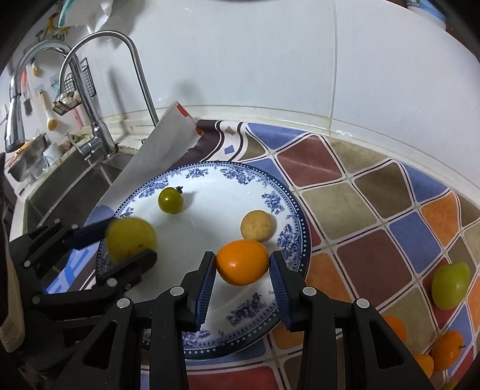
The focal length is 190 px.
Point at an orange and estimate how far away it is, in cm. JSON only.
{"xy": [242, 262], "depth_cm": 11.0}
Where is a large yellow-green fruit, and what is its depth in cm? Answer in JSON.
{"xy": [129, 236], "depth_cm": 13.1}
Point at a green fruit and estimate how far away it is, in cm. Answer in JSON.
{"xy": [170, 198], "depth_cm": 18.3}
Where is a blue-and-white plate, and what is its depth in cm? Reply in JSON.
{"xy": [220, 191], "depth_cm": 20.8}
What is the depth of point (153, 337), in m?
0.047
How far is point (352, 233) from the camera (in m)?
0.159
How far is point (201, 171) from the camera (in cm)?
23.0
